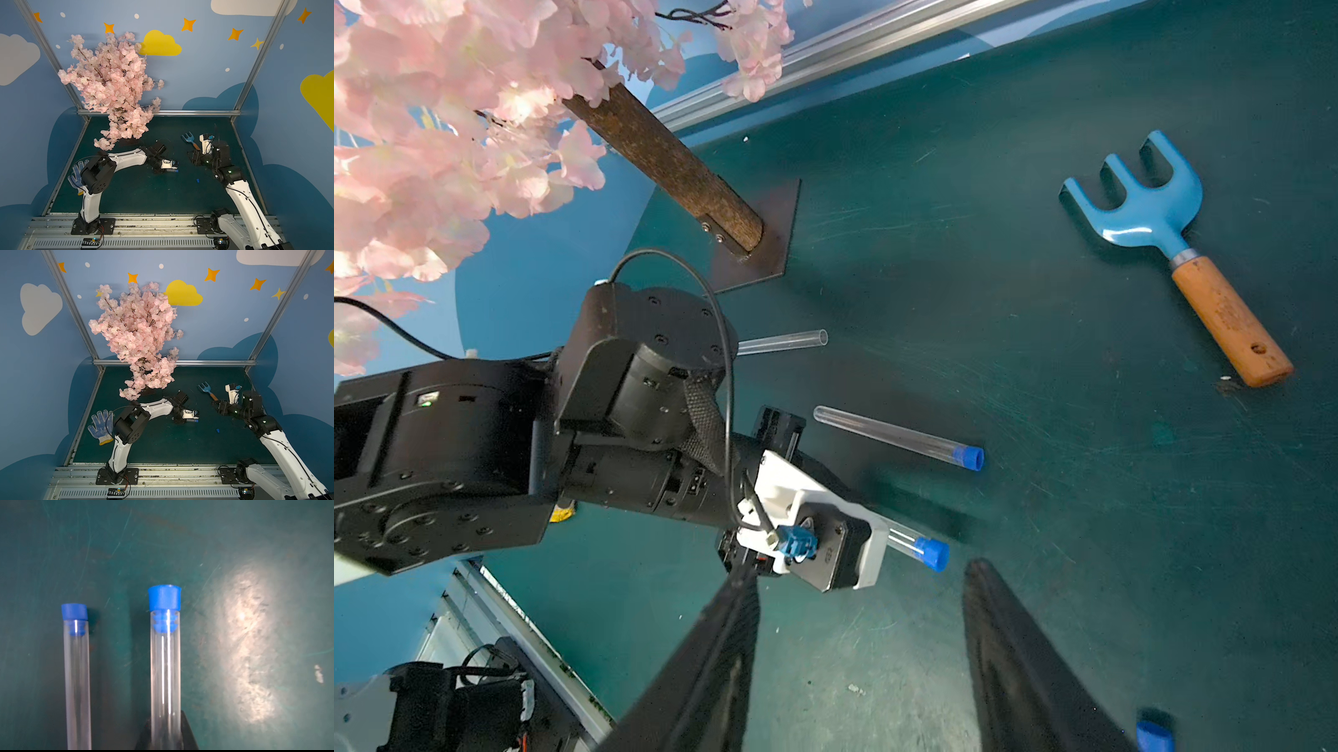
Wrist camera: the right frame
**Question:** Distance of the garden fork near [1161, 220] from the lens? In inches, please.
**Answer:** 11.1 inches

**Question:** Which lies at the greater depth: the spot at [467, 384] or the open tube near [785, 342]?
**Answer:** The open tube near [785, 342]

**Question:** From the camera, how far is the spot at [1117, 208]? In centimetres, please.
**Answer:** 30.0 centimetres

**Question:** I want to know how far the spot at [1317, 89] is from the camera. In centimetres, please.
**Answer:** 27.3 centimetres

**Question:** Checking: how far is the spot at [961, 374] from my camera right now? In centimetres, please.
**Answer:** 34.5 centimetres

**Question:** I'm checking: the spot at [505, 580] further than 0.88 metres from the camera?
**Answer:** No

